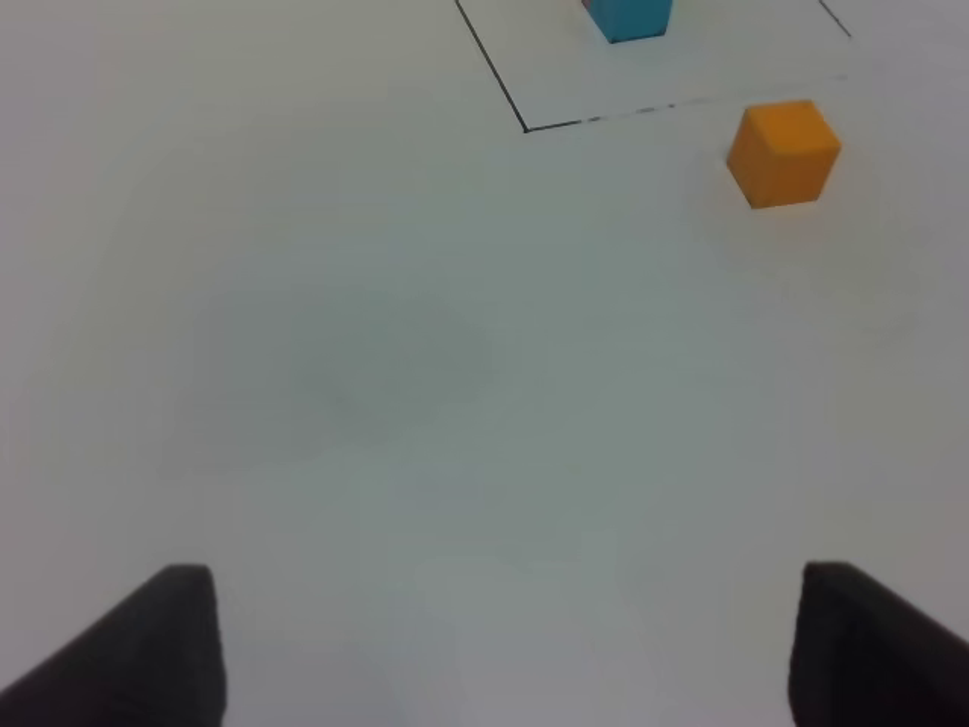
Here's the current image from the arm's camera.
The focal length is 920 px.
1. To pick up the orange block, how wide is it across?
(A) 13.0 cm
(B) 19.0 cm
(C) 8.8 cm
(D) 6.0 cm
D
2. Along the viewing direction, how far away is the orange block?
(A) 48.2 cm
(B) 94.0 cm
A
